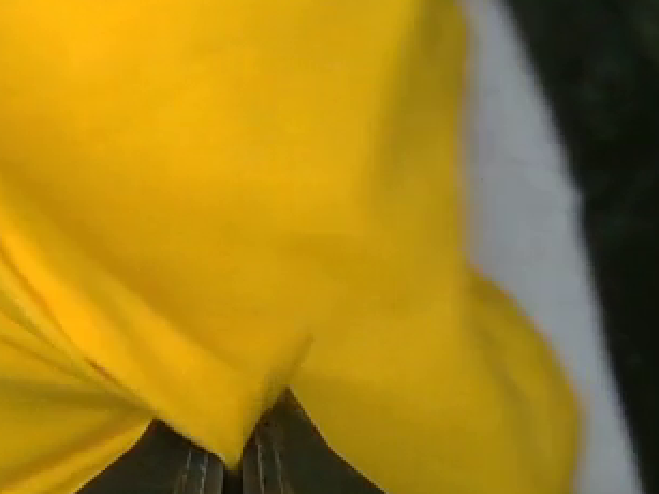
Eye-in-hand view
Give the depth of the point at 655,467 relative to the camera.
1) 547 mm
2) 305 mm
2)
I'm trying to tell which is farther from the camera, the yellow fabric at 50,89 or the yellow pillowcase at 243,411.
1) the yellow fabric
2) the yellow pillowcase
1)
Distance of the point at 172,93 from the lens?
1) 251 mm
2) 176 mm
2)
